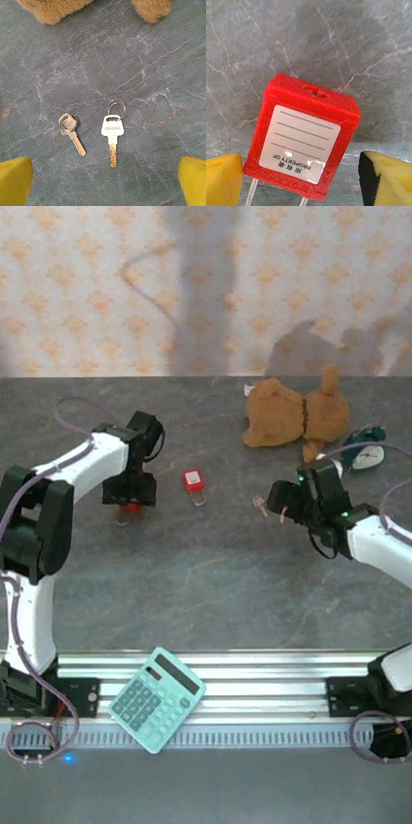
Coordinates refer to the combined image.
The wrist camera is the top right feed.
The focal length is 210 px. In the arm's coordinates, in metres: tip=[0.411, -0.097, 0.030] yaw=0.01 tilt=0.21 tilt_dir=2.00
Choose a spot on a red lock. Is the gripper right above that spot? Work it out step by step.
Red lock: at (302, 135)
Where the gripper would land: (299, 162)
Gap right in the picture ≈ 0.002 m
Gap up in the picture ≈ 0.018 m
Picture right, in the arm's axes = (cos(yaw), sin(yaw)) = (cos(0.01), sin(0.01)) = (1.000, 0.010)
Picture up, in the arm's axes = (-sin(yaw), cos(yaw)) = (-0.010, 1.000)
Move = gap right × picture right + gap up × picture up = 0.002 × (1.000, 0.010) + 0.018 × (-0.010, 1.000) = (0.002, 0.018) m
Target = tip + move = (0.411, -0.097) + (0.002, 0.018) = (0.413, -0.079) m
Distance to move = √(0.002² + 0.018²) = 0.018 m
Lined up (within 0.02 m)? 0.018 < 0.02, so yes
